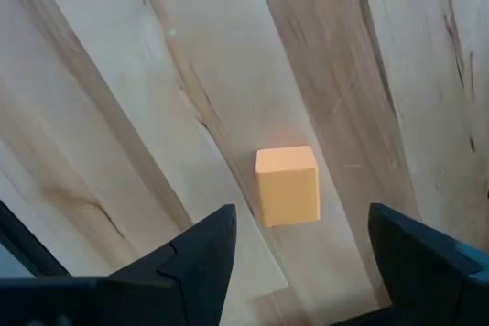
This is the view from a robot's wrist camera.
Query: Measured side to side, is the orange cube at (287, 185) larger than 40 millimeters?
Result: No
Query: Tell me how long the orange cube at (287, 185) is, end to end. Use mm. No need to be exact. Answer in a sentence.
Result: I make the orange cube at (287, 185) about 41 millimeters.
